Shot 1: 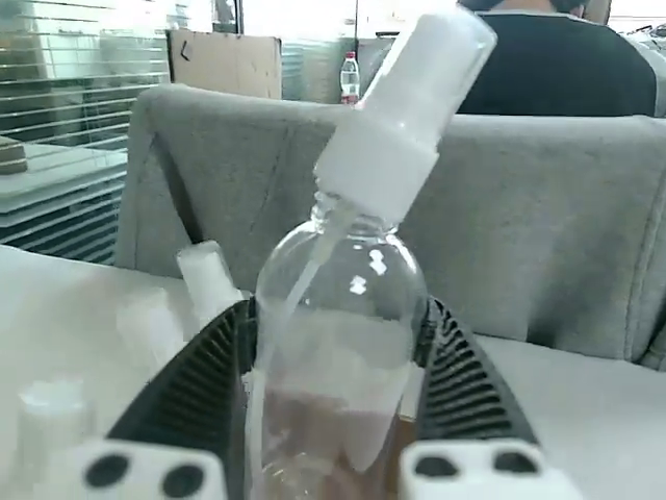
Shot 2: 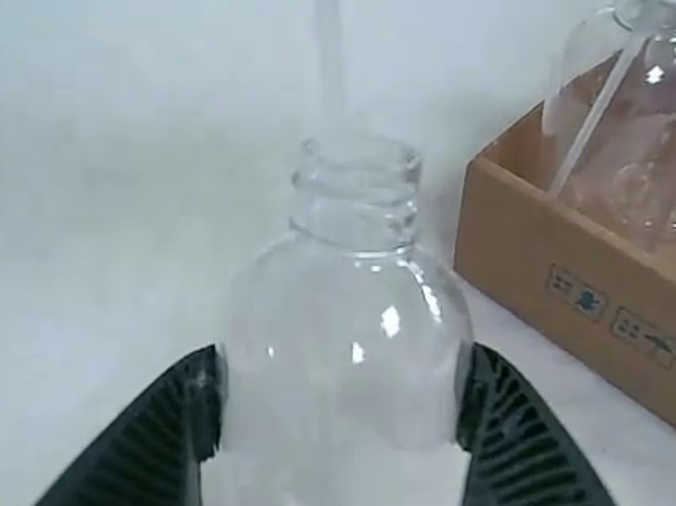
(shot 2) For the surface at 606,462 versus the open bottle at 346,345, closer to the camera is the open bottle at 346,345.
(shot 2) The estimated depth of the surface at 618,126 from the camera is 18.1 centimetres.
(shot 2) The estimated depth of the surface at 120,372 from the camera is 23.1 centimetres.
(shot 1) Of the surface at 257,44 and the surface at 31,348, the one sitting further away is the surface at 257,44.
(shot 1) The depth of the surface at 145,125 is 41.4 centimetres.
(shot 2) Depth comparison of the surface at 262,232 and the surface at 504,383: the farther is the surface at 262,232.
